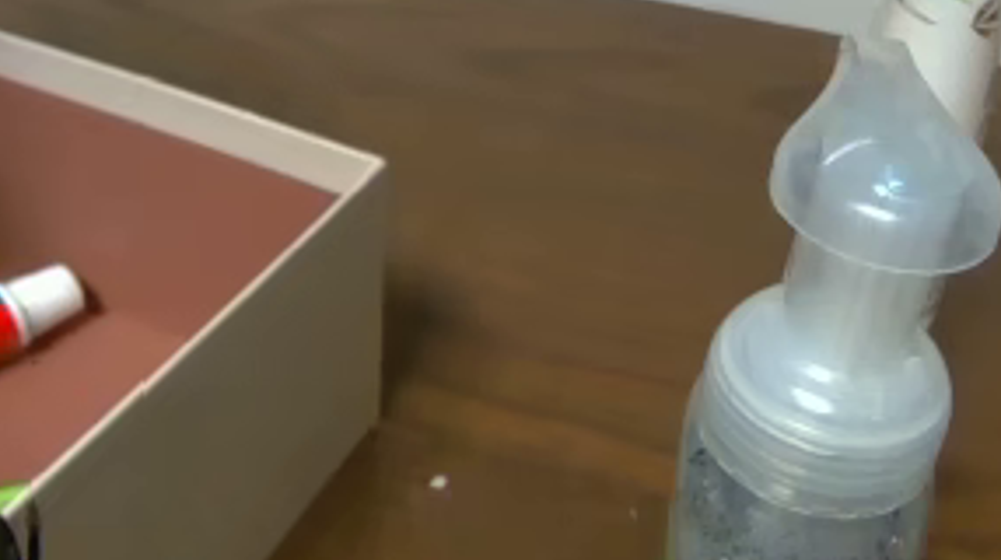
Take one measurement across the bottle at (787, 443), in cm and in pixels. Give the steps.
True size: about 3.9 cm
Edge pixels: (689, 419), (930, 478)
Size in pixels = sqrt((930 - 689)^2 + (478 - 419)^2) = 248 px
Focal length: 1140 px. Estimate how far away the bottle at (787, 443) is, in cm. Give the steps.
Distance = focal length * true size / size in pixels = 1140 * 3.9 / 248 = 17.9 cm
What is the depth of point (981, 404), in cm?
37.7
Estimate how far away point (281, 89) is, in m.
0.492
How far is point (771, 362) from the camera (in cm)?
17.5
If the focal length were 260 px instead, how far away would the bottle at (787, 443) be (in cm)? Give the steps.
Distance = focal length * true size / size in pixels = 260 * 3.9 / 248 = 4.1 cm
